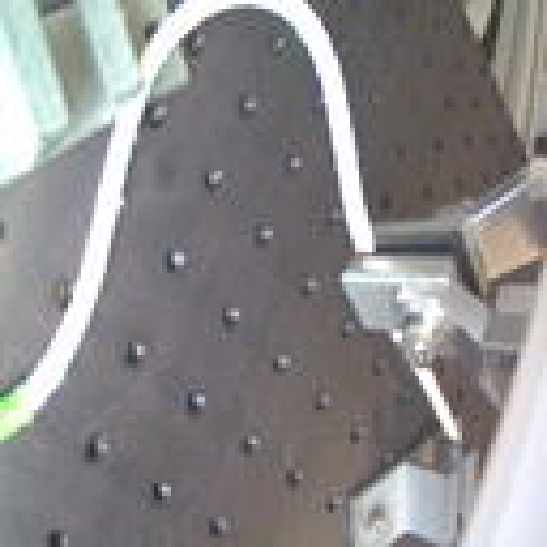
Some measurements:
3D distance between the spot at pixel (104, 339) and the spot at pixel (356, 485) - 12 centimetres.
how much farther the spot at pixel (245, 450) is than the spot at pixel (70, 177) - 4 centimetres.
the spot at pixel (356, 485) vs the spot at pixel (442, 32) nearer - The spot at pixel (356, 485).
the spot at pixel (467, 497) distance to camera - 19 centimetres.
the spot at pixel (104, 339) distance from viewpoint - 12 centimetres.
